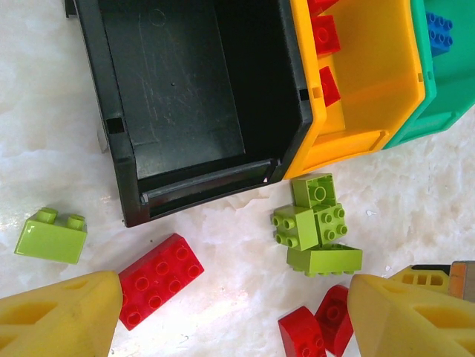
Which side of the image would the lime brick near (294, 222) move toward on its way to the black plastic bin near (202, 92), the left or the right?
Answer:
left
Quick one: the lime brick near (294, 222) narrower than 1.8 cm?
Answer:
nope
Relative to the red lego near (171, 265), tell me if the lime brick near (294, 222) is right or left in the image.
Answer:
right
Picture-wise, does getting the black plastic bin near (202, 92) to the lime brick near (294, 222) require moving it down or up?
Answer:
down
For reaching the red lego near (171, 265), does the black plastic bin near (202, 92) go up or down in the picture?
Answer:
down
